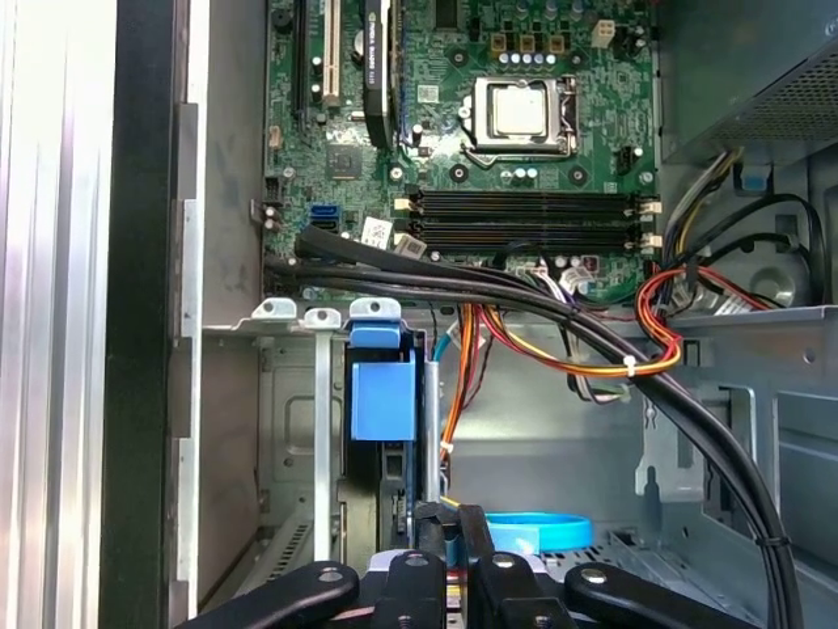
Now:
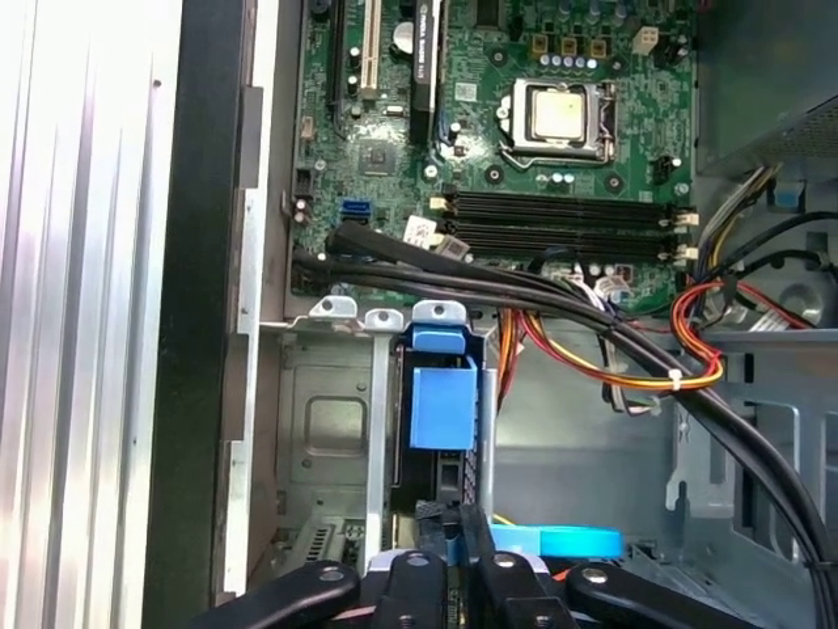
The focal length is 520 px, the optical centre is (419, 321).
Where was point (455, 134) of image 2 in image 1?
[418, 135]
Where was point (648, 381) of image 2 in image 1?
[603, 369]
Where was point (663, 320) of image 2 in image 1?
[630, 308]
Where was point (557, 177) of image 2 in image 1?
[520, 172]
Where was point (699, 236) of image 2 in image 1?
[666, 224]
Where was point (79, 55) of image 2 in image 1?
[55, 78]
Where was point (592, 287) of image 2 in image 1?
[557, 279]
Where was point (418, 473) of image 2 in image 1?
[363, 464]
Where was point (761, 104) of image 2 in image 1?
[714, 90]
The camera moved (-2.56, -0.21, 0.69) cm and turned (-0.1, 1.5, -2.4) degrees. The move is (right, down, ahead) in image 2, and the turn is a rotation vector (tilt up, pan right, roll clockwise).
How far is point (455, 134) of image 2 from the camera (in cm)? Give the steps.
In image 1: (418, 135)
Lens distortion: small
With the camera's turn undone = (418, 135) rotated by (0.1, -1.5, 2.4) degrees = (412, 134)
Shift in x = 412 - 455 = -43 px
Pixels from centre = 412 - 419 = -7 px
Depth = (focal length * move right - pixels from centre * move ahead) / shift = (520 * (-2.56) - (-7) * 0.69) / (-43) = (-1331.2 - (-4.83)) / (-43) = -1326.37 / (-43) = 30.8 cm
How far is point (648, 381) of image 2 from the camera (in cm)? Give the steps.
In image 1: (603, 369)
Lens distortion: small
With the camera's turn undone = (603, 369) rotated by (0.1, -1.5, 2.4) degrees = (586, 375)
Shift in x = 586 - 648 = -62 px
Pixels from centre = 586 - 419 = 167 px
Depth = (focal length * move right - pixels from centre * move ahead) / shift = (520 * (-2.56) - 167 * 0.69) / (-62) = (-1331.2 - 115.23) / (-62) = -1446.43 / (-62) = 23.3 cm
